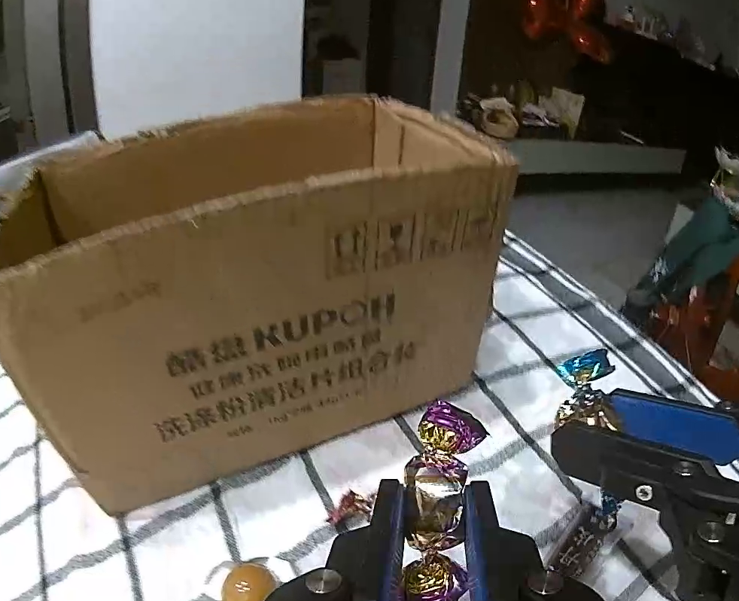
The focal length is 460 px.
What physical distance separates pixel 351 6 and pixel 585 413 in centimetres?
370.0

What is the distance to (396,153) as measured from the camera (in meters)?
0.297

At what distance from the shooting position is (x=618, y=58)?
235.1 cm

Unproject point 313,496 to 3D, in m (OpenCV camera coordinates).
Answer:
(-0.031, 0.100, 0.223)

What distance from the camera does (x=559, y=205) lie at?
96.62 inches

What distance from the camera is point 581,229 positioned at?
7.228 feet

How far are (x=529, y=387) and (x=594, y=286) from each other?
169.0 centimetres

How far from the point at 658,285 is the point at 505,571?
51.6 centimetres

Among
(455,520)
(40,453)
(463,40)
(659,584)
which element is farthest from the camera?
(463,40)

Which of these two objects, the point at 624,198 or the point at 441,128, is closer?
the point at 441,128

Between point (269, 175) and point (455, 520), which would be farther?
point (269, 175)

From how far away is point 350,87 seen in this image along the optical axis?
3.270 m

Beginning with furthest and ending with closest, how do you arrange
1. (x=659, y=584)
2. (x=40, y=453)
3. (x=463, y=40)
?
(x=463, y=40), (x=40, y=453), (x=659, y=584)

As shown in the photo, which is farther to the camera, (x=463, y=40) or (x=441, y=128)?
(x=463, y=40)

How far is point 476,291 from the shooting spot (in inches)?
9.10

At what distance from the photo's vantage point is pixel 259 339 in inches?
7.36

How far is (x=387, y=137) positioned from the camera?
300 mm

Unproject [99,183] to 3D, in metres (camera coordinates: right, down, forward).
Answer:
(-0.166, -0.077, 0.244)

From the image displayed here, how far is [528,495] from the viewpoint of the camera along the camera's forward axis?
220 millimetres

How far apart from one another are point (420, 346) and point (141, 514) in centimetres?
17.7

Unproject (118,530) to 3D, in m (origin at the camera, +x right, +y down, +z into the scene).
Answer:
(-0.140, 0.114, 0.200)

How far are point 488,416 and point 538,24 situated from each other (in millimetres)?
2572
